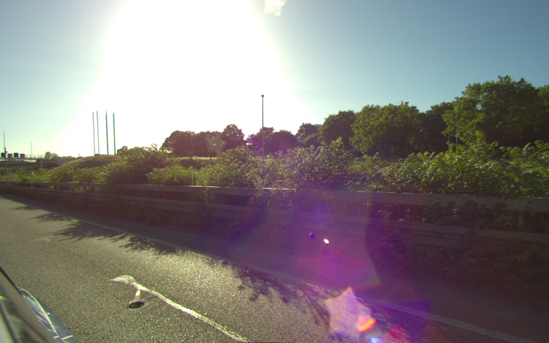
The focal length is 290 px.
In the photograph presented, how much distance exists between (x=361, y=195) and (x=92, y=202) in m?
10.9

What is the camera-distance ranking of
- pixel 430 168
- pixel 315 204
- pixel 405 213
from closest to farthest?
pixel 430 168 < pixel 405 213 < pixel 315 204

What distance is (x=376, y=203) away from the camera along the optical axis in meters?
5.33

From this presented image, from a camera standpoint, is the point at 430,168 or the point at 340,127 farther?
the point at 340,127

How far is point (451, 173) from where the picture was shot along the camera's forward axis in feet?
16.2

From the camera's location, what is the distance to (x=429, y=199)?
4307 mm

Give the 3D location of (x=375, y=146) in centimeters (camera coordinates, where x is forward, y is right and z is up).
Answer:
(5315, 1963, 437)

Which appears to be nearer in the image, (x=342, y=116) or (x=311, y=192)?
(x=311, y=192)

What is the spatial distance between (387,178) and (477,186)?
1.29 metres

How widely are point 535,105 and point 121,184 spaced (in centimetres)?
5735

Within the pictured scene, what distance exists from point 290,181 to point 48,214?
430 inches

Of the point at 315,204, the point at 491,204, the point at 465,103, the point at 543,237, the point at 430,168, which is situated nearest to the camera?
the point at 543,237

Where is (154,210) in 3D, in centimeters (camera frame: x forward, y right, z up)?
(925, -376, -127)

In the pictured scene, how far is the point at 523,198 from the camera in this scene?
3627 mm

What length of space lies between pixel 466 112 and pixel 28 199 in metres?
60.5

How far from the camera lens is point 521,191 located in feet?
11.8

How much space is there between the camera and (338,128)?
74327 millimetres

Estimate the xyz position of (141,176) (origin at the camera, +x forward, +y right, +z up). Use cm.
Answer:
(1176, -532, -25)

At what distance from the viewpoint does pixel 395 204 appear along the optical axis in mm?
5139

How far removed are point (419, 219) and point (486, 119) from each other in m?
50.9

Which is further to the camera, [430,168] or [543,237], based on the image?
[430,168]

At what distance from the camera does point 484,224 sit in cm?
361

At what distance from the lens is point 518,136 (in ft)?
200
